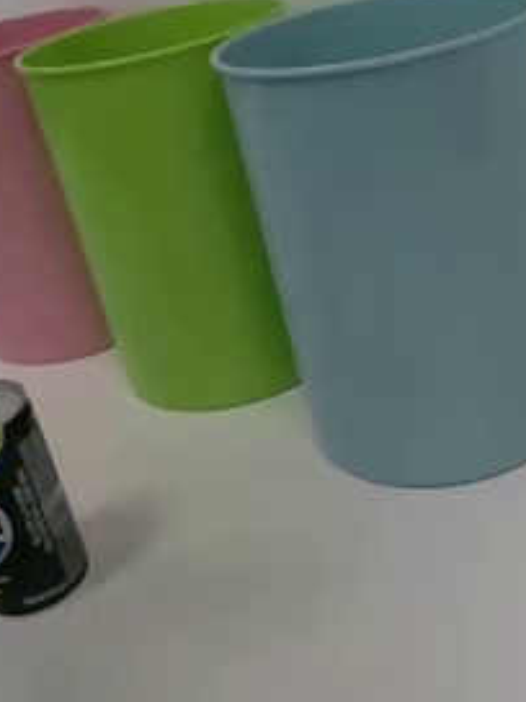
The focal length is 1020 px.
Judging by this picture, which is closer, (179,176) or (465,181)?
(465,181)

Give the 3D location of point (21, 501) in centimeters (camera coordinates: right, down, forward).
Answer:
(-11.0, 6.8, 48.0)

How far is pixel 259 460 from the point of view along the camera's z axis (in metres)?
0.582

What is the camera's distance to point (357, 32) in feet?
1.817

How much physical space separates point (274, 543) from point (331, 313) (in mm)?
119

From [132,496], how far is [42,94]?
0.757 feet

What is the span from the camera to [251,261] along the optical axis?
600 mm

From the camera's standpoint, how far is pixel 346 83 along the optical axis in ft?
1.380

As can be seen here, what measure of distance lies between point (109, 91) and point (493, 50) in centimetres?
22.1

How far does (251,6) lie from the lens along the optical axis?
0.638 meters

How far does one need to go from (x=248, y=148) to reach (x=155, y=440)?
21.5cm

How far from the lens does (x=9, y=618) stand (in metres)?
0.510

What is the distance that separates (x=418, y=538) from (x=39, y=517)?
179 mm

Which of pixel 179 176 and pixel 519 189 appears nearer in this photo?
pixel 519 189

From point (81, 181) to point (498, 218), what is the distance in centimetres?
25.7

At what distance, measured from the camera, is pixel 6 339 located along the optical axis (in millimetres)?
767

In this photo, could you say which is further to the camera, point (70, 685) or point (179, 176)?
point (179, 176)

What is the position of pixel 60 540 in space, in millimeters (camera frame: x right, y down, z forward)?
(-96, 90, 502)

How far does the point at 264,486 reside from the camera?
0.560 m

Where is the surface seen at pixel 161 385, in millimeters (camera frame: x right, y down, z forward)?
(-64, 21, 653)

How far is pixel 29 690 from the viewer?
0.463m
